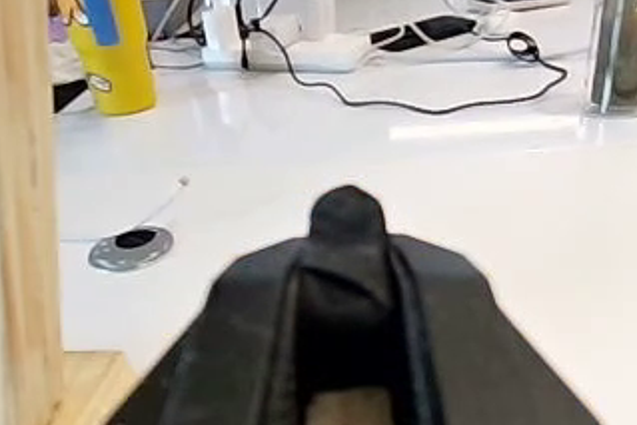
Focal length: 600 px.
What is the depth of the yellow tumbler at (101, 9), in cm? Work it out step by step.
Real size ≈ 8.0 cm
Opposite edges: (62, 18), (138, 1)
Size in the image = √((138 − 62)² + (18 − 1)²) = 78 px
Depth = focal length × real size ÷ size in the image = 600 × 8.0 ÷ 78 = 61.5 cm
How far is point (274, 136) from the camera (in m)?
0.594
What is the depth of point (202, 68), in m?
0.836
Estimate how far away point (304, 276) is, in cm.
8.4
